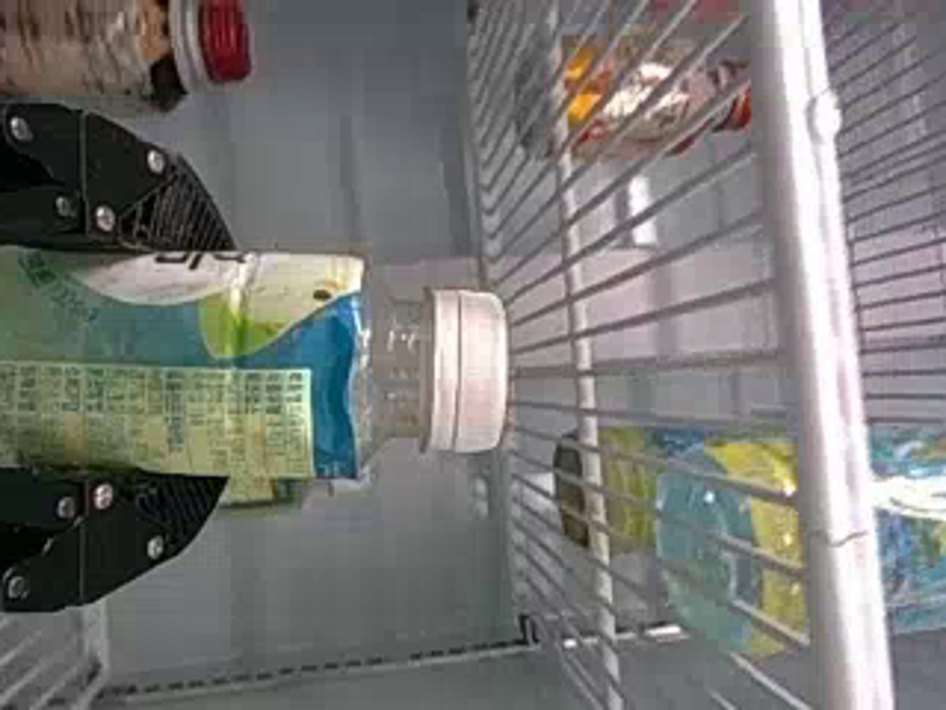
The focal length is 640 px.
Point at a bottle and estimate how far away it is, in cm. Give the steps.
Location: (237, 365)
Edges: (204, 474), (208, 252)
Size in the image = sqrt((208 - 204)^2 + (474 - 252)^2) = 222 px
Real size ≈ 5.2 cm
Depth = focal length * real size / size in the image = 640 * 5.2 / 222 = 15.0 cm
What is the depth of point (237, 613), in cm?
43.9
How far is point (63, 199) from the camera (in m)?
0.122
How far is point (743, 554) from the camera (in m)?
0.173
